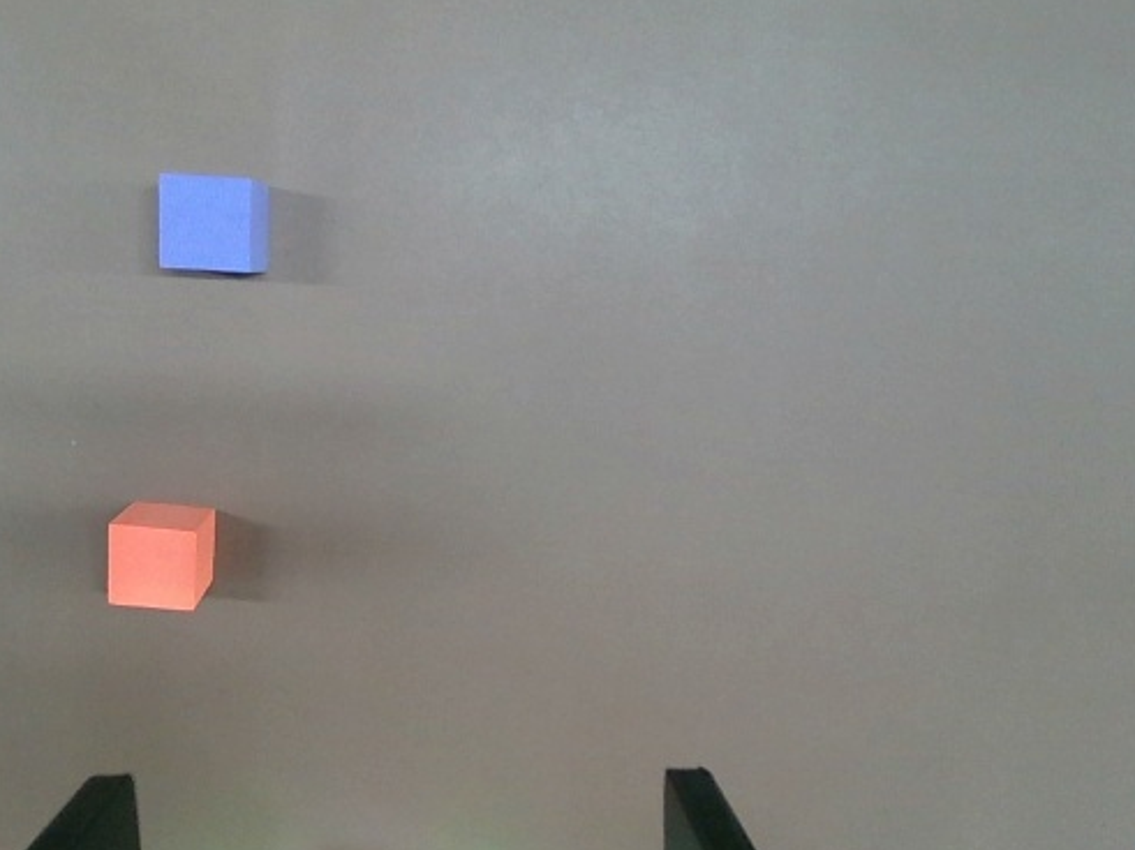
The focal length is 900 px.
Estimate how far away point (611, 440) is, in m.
0.672
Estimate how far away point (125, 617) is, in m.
0.701
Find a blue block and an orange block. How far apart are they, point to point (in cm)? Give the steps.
Blue block: at (211, 215), depth ≈ 57.3 cm
Orange block: at (160, 543), depth ≈ 62.7 cm
Difference across the image ≈ 22.2 cm
Depth difference = 62.7 − 57.3 = 5.4 cm
Total distance = √(difference across the image² + depth difference²) = √(22.2² + 5.4²) = 22.8 cm
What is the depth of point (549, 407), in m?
0.666
